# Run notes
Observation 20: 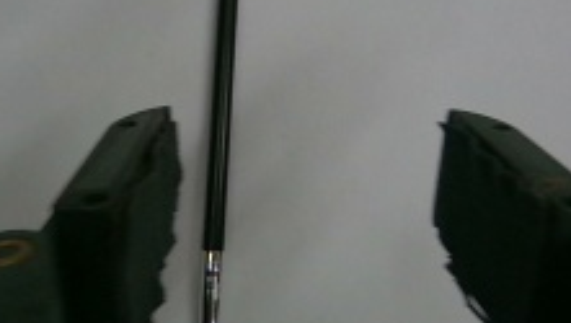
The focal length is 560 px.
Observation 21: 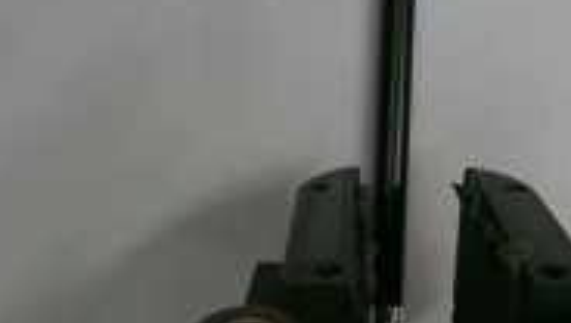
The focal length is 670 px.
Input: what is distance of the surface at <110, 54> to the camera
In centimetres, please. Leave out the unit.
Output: 11.5
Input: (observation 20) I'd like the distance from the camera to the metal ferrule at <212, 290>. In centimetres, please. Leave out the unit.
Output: 15.5
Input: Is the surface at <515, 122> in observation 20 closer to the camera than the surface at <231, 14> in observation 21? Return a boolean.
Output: False
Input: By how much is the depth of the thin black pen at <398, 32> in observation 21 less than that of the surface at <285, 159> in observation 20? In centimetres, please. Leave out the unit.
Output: 5.0
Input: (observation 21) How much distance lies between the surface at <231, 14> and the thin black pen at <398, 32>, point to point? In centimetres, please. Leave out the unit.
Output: 2.8
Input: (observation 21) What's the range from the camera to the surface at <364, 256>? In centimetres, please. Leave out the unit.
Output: 9.0
